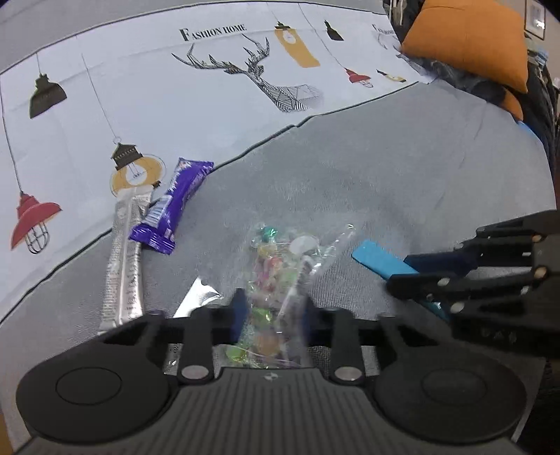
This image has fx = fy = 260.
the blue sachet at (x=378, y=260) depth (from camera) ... 18.4 centimetres
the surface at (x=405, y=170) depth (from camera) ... 26.4 centimetres
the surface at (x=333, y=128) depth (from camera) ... 32.4 centimetres
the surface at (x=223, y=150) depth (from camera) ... 28.9 centimetres
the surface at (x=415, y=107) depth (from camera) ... 40.8 centimetres
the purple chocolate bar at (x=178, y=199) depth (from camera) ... 21.2 centimetres
